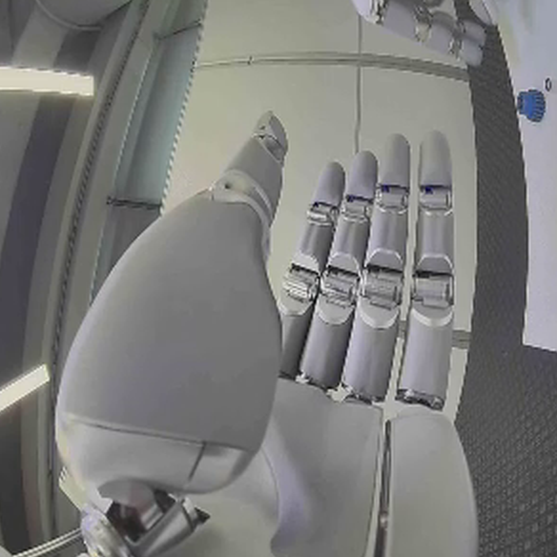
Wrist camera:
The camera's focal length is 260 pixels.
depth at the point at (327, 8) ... 973 millimetres
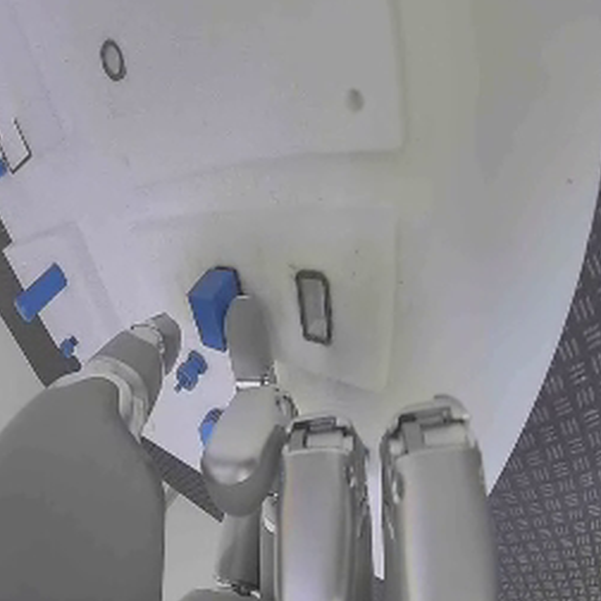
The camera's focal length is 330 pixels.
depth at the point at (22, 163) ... 123 millimetres
